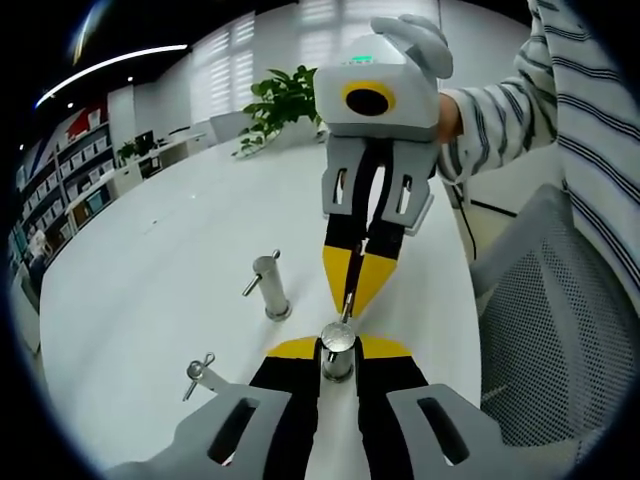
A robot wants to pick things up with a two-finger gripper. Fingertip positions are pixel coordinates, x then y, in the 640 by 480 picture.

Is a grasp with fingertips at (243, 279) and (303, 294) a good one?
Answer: Yes

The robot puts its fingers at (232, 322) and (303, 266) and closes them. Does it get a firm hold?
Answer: Yes

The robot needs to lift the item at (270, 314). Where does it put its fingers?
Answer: [[253, 275], [292, 300]]

